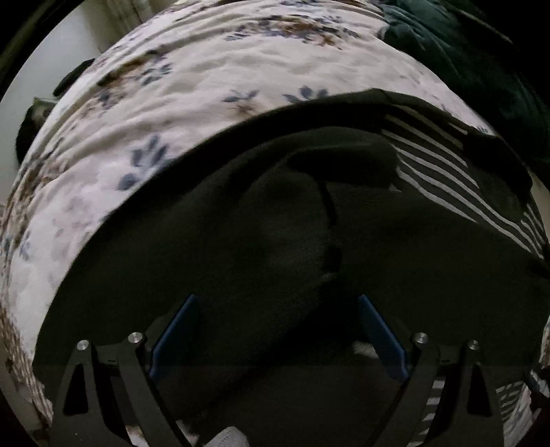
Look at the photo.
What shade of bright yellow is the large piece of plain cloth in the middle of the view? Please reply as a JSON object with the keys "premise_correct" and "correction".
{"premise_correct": false, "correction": "The plain cloth in the middle is black or very dark, not bright yellow."}
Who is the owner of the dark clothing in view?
The photo cannot show that.
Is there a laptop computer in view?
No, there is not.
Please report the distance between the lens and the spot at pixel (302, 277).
approximately 0.11 m
